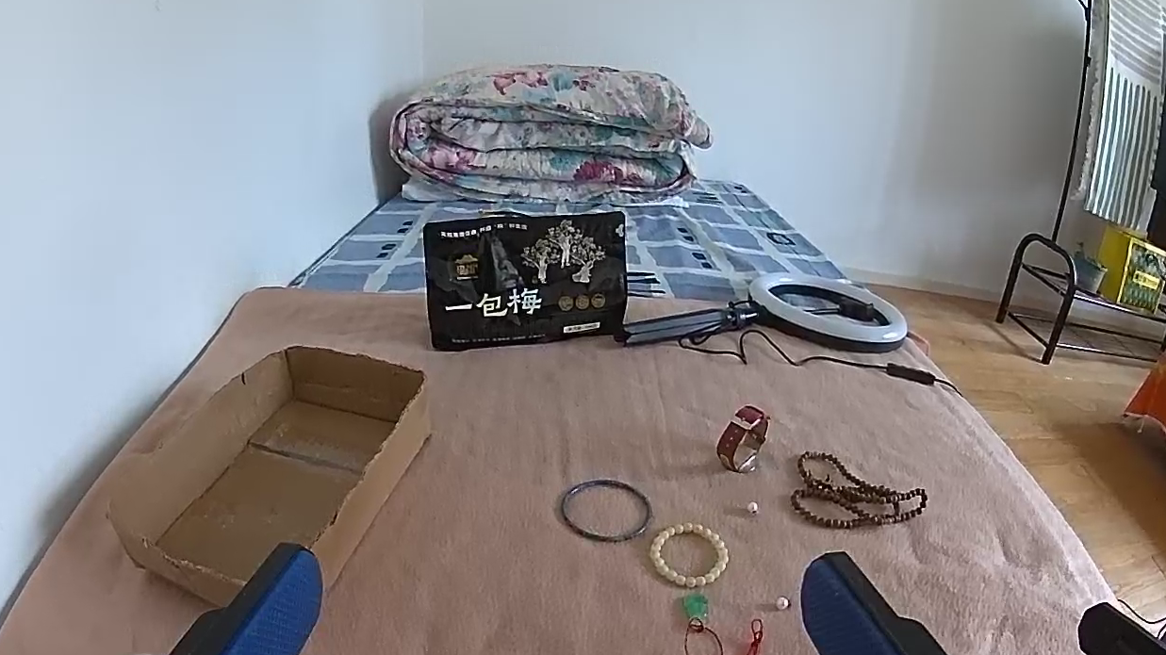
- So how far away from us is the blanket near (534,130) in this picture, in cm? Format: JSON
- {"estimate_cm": 125}
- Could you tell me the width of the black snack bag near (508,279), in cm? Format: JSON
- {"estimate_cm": 15}
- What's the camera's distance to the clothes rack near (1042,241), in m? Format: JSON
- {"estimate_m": 1.42}
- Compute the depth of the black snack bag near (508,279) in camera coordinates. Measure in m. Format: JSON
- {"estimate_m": 0.65}
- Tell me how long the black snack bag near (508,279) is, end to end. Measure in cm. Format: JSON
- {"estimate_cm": 24}
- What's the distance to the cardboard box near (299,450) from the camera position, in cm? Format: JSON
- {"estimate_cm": 48}
